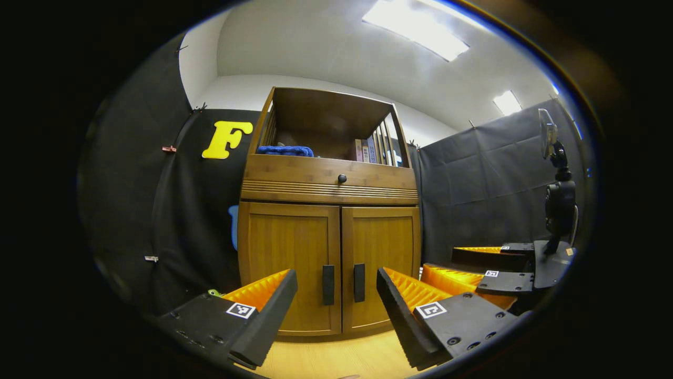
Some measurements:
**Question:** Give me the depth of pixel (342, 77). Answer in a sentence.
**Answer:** Its depth is about 189.7 centimetres.

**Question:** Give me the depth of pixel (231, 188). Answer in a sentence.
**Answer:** Its depth is about 78.1 centimetres.

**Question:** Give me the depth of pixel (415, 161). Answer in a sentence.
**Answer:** Its depth is about 145.4 centimetres.

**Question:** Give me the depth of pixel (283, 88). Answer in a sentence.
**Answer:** Its depth is about 61.8 centimetres.

